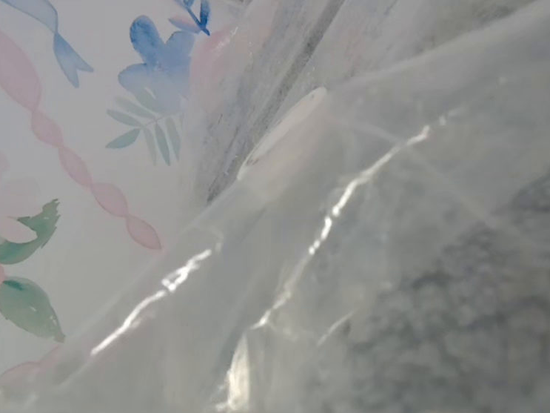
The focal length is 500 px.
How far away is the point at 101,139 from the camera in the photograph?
2.151 ft

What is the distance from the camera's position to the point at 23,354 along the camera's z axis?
59.5 cm

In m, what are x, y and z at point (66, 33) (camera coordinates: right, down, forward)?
(-0.245, -0.191, 0.651)

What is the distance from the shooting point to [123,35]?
68.1cm

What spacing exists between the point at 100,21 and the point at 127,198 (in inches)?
8.17

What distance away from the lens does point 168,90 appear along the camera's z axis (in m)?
0.700

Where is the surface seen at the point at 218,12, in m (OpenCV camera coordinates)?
(-0.074, -0.253, 0.741)

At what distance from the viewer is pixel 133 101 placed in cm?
67.9

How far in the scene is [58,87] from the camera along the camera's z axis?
0.641 meters

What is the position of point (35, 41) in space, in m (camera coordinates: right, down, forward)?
(-0.274, -0.177, 0.635)

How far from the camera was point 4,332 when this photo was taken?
0.589 metres

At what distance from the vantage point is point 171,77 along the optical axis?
70.3 cm

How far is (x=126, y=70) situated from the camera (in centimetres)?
67.8
